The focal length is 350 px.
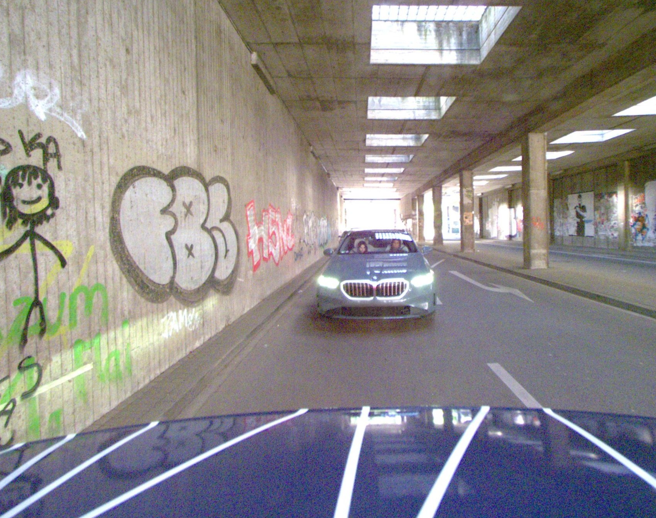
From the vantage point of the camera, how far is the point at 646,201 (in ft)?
48.7

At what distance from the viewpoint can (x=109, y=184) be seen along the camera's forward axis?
10.4 ft

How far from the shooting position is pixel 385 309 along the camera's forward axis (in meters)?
4.95

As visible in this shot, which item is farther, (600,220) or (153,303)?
(600,220)

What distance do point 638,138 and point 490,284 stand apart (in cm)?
1025

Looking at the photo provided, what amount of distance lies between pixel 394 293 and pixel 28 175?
3.87 metres

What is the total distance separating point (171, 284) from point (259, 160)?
4070 mm

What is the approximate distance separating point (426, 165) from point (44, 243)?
58.6ft

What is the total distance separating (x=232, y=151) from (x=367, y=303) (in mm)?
3357

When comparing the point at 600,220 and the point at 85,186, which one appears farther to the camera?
the point at 600,220

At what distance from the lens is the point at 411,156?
15.9 metres

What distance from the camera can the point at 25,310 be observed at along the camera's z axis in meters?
2.49

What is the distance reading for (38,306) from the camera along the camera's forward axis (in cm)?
258

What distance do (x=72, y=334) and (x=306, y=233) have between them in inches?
413

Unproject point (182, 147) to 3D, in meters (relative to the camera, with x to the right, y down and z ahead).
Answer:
(-1.71, -1.35, 4.36)

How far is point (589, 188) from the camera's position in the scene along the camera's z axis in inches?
746

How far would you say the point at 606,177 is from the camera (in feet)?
57.2

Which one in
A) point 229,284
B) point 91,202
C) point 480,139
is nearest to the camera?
point 91,202

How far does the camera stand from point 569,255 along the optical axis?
16084mm

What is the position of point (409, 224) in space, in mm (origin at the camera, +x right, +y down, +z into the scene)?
(8974, -3705, 37259)

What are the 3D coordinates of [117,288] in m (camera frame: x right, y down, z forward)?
(-1.78, 0.24, 3.29)

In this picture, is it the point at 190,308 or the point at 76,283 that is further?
the point at 190,308

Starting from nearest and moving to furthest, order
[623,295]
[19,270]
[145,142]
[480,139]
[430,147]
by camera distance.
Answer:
[19,270] < [145,142] < [623,295] < [480,139] < [430,147]
